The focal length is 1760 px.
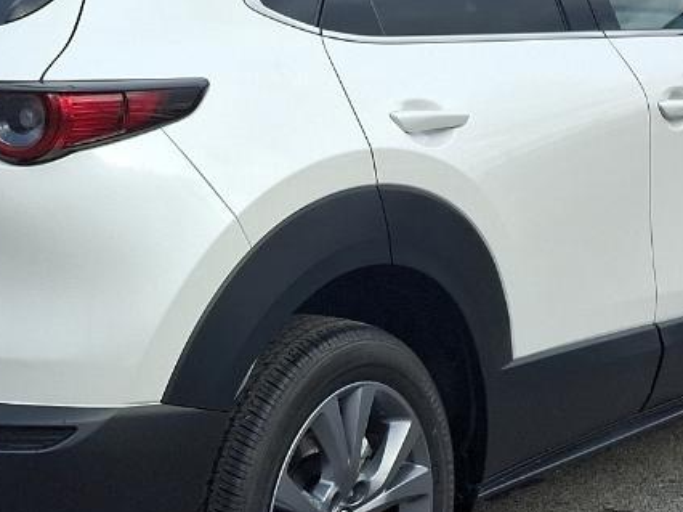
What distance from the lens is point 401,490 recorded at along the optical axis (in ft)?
11.7

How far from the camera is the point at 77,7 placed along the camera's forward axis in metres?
3.06

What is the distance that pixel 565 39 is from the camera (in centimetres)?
412

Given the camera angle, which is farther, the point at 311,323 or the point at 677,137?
the point at 677,137

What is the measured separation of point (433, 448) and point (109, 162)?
1061 millimetres

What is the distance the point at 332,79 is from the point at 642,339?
1.25 m

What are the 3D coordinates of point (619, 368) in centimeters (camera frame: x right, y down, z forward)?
(65, 26, 419)

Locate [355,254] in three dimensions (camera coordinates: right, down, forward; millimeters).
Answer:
(25, -3, 3365)

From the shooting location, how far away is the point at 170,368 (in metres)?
3.02

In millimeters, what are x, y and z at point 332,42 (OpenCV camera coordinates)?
(-17, -419, 3454)

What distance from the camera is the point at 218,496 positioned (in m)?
3.14

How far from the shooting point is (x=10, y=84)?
290cm

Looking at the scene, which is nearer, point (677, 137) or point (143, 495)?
point (143, 495)

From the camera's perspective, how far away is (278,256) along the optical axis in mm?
3174

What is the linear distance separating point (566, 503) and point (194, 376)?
6.46ft

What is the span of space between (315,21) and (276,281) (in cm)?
58

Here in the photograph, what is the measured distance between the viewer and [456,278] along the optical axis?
3.65m

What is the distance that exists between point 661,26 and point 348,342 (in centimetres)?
158

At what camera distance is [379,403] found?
350 cm

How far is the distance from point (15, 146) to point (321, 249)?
2.12ft
